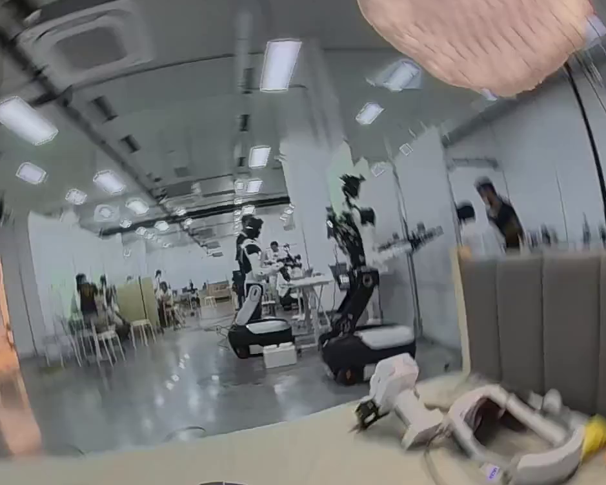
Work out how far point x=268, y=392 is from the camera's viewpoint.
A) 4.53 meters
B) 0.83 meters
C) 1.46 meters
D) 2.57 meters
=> D
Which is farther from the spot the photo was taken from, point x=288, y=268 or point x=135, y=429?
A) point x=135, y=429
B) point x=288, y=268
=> B
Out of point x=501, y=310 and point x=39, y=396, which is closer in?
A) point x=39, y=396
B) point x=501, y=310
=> B
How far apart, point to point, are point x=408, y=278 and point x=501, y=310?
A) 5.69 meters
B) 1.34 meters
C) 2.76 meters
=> C
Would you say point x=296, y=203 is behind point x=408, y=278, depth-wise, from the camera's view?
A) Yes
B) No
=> A
